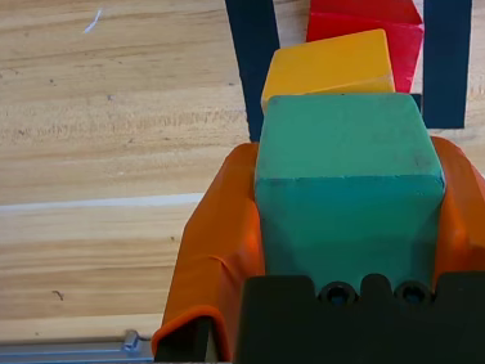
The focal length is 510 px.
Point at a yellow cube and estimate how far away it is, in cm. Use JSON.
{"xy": [353, 62], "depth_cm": 15.4}
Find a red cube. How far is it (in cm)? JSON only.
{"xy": [341, 10], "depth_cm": 17.7}
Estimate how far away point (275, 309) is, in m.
0.074
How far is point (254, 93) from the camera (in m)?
0.234
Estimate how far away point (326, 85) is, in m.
0.147
